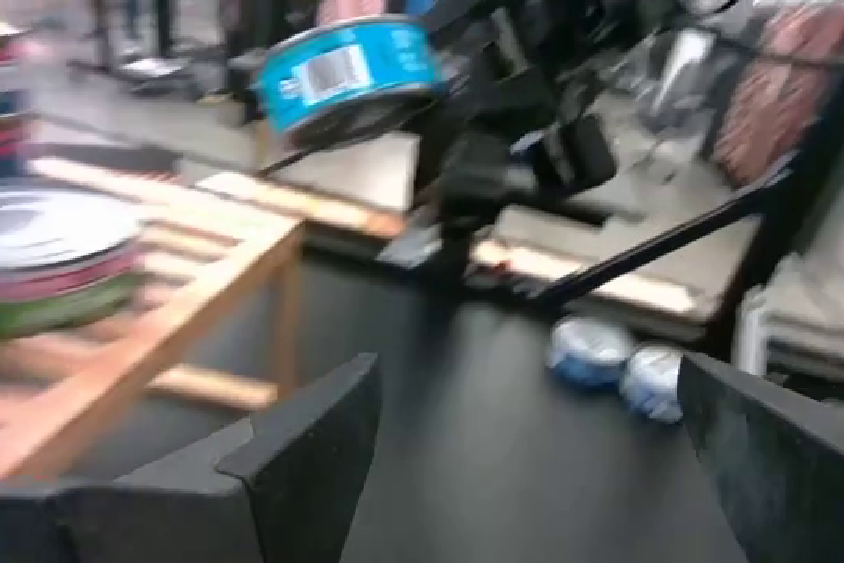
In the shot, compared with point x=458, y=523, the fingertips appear higher.
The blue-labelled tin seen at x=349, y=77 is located 183mm from the end effector's fingertips.
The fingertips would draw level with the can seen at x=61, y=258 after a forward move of 90mm.
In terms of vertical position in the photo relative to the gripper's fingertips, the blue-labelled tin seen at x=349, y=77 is further up.
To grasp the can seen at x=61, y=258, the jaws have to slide left.
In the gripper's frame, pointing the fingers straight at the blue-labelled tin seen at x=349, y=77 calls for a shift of 74mm left and 67mm up.
